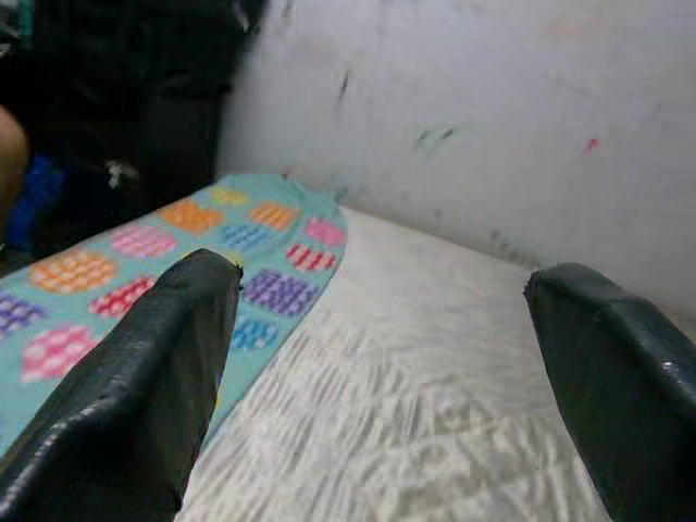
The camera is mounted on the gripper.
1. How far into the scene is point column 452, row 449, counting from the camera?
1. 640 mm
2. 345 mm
1
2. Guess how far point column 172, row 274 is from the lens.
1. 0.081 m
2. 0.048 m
1
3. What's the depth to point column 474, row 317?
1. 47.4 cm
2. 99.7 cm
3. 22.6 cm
2
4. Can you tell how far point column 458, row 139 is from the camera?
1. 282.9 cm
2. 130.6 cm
2
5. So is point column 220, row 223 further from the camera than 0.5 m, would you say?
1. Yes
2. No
1
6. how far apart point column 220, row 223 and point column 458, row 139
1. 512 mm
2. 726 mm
2
